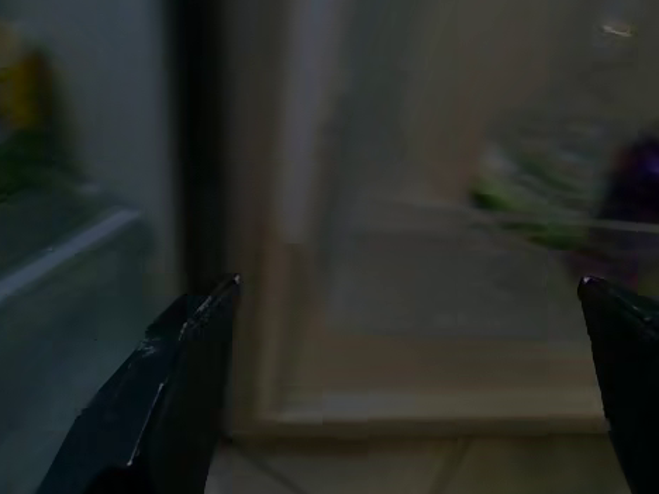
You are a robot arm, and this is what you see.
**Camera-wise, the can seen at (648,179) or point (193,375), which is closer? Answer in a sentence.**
I'd say point (193,375).

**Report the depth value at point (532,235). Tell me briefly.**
30.3 cm from the camera.

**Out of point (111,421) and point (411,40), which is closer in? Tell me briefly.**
Going with point (111,421).

